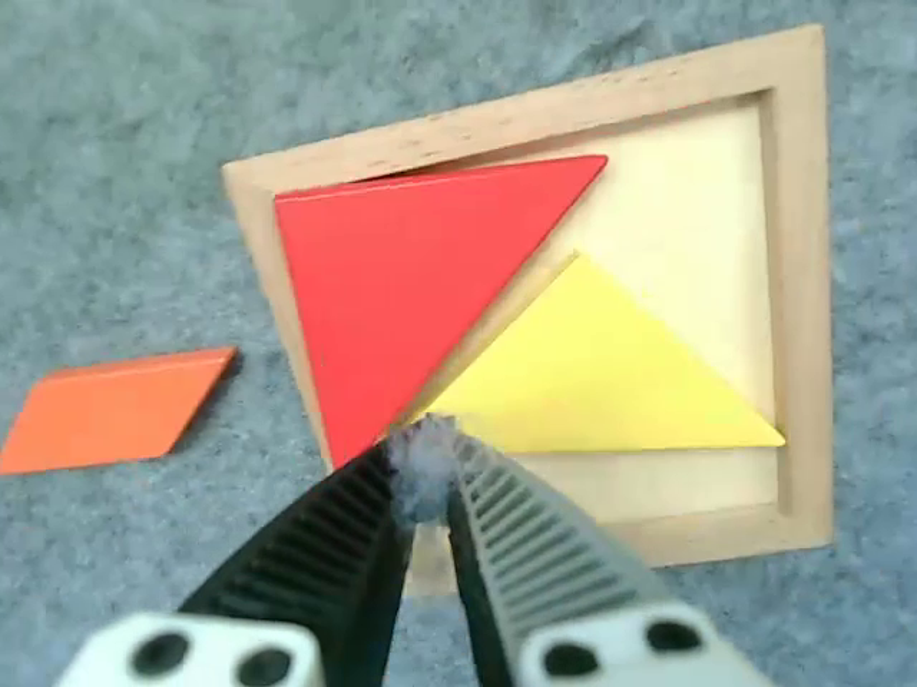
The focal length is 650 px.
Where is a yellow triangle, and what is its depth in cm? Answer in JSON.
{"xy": [602, 378], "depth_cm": 15.7}
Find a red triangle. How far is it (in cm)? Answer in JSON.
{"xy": [389, 279], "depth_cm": 14.6}
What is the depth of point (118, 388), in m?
0.160
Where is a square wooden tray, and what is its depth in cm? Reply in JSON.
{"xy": [803, 286], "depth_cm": 14.8}
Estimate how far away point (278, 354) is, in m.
0.166
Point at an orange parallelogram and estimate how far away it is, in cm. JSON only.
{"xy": [116, 408], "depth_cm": 16.2}
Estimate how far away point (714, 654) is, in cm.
7.1
